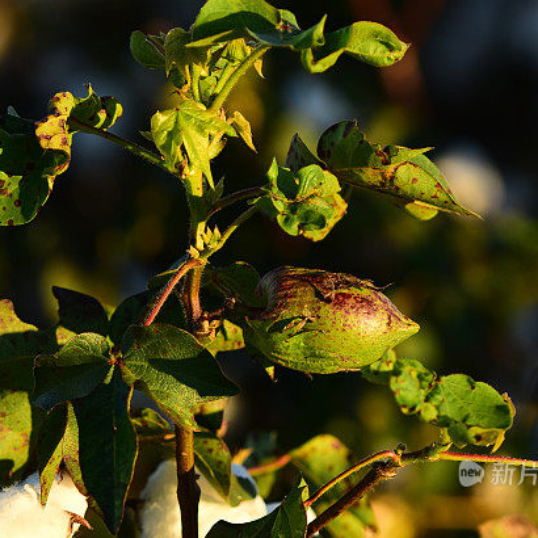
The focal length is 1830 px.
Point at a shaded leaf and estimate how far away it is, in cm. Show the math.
Location: (387, 171)
Endpoints: (320, 137), (474, 214)
Apparent size = √((474 - 320)² + (214 - 137)²) = 172 px
True size ≈ 3.9 cm
Depth = focal length · true size / apparent size = 1830 · 3.9 / 172 = 41.5 cm
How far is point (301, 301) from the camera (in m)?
0.410
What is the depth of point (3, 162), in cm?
42.9
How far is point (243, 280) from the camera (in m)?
0.435
